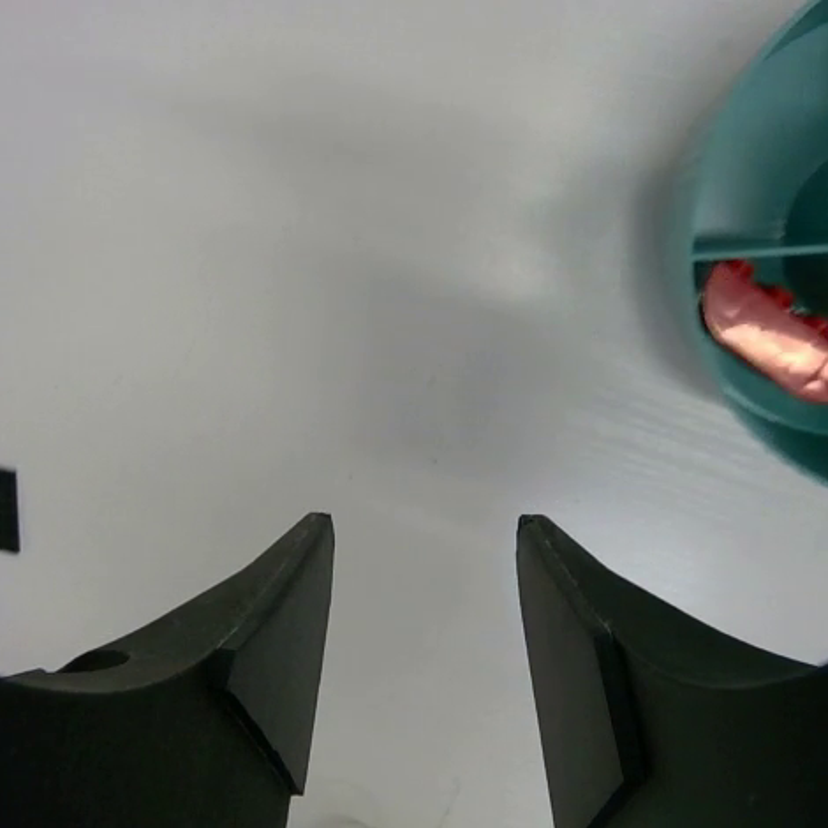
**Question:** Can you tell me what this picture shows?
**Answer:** Two dark gripper fingers reach over a pale surface, with a partly visible round teal container at the right holding a shiny pinkish-red object beside a divider.

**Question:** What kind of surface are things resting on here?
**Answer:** They are on a smooth, plain, whitish-grey surface.

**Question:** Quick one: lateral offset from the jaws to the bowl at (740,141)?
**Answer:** Right 10.7 cm.

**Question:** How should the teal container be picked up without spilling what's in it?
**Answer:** Grip it by the rim and keep it level as you lift.

